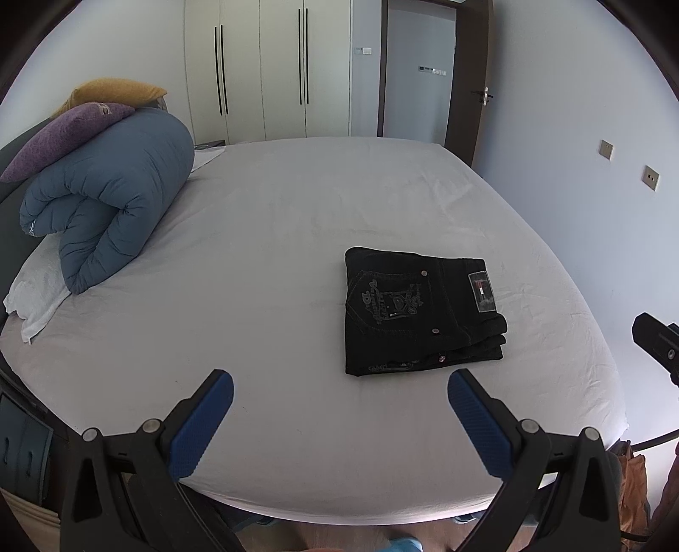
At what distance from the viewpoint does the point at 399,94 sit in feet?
8.639

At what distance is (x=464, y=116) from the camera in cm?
205.2

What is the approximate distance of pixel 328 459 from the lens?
0.257 metres

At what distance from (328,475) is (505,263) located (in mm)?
535

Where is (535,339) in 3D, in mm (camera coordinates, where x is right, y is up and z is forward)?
(345, -88, 361)

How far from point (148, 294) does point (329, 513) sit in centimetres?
50.0

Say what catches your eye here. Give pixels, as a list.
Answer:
- sheeted bed (296, 237)
- black pants (422, 309)
- purple pillow (59, 136)
- rolled blue duvet (106, 199)

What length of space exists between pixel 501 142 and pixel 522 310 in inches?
84.87

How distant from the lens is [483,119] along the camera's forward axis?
6.133 feet

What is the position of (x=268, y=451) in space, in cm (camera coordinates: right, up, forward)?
(-8.2, -18.9, 25.9)

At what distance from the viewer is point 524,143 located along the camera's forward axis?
1419 mm

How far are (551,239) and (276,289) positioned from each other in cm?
182.4

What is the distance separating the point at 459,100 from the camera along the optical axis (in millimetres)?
2068

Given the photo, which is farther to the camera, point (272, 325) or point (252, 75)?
point (252, 75)

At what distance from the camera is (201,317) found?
0.400 metres

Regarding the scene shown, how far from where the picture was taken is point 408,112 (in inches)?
110.69

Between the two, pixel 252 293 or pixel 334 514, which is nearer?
pixel 334 514
